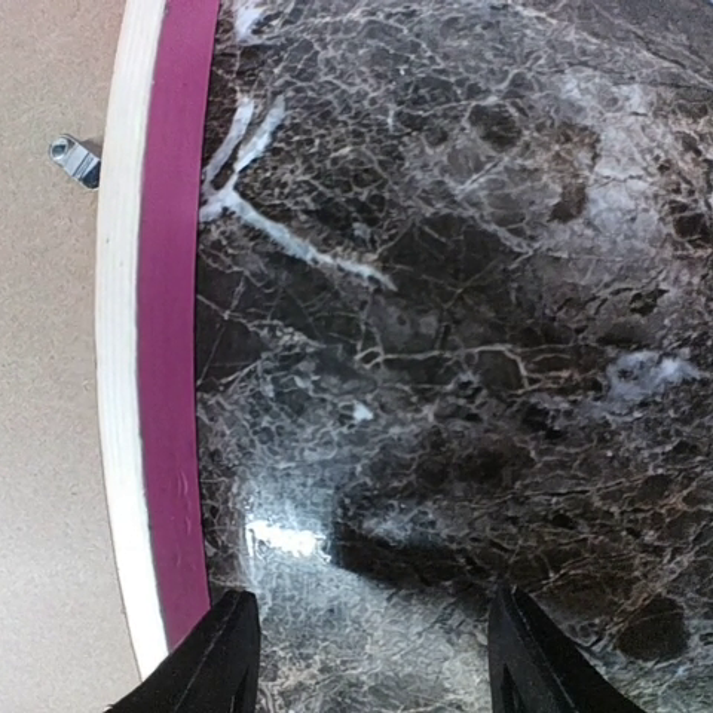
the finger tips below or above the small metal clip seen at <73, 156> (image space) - Below.
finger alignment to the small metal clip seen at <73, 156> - 8.2 centimetres to the left, then 8.7 centimetres up.
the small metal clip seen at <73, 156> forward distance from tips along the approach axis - 6.4 centimetres.
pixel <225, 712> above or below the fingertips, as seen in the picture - Below.
